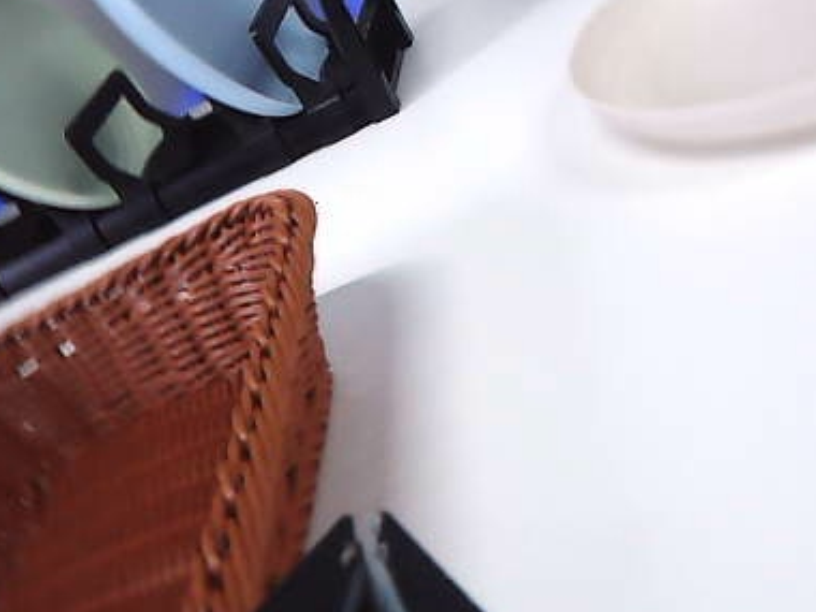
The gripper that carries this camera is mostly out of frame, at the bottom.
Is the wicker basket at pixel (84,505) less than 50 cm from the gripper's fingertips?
yep
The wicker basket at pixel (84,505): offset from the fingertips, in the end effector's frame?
11.4 cm to the left, 12.6 cm down, 23.8 cm forward
